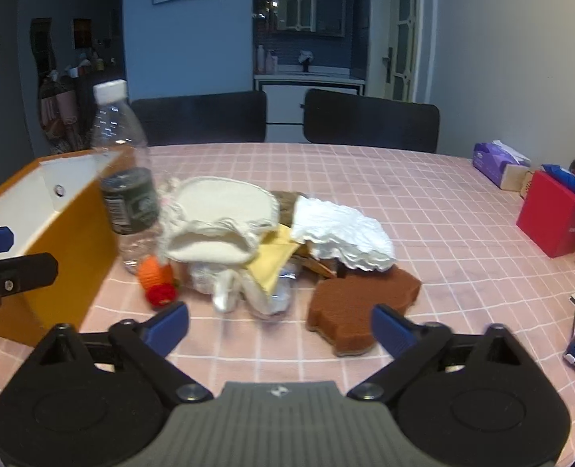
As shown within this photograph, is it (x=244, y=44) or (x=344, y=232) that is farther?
(x=244, y=44)

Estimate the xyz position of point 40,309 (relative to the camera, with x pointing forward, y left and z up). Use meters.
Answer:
(0.195, 0.221, -0.068)

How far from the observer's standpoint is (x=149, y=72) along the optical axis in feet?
5.536

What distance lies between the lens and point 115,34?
2710 mm

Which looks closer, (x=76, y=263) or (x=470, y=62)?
(x=76, y=263)

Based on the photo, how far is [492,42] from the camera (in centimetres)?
61.3

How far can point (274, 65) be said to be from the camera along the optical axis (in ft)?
6.995

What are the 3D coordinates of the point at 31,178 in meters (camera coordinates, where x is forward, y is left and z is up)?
(0.367, 0.438, 0.096)

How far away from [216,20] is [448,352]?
2076mm

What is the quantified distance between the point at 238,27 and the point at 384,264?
1.906 m

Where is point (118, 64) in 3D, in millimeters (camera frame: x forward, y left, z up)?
(2723, 2001, 2019)

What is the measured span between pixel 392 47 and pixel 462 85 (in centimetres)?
102.6

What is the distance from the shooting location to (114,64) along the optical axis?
8.753 ft

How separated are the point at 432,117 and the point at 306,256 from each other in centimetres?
70.9

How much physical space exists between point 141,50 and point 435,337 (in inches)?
88.24

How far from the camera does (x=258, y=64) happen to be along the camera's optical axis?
2.060 meters

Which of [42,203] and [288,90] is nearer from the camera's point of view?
[42,203]

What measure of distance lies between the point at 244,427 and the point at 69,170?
1.727 feet

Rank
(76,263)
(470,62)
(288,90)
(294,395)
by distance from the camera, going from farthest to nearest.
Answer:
(288,90), (470,62), (76,263), (294,395)

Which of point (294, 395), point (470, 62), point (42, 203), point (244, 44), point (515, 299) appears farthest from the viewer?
point (244, 44)

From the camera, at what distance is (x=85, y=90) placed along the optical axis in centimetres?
220.2

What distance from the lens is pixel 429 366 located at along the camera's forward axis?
2.64 inches

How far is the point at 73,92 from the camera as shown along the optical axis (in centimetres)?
212.1
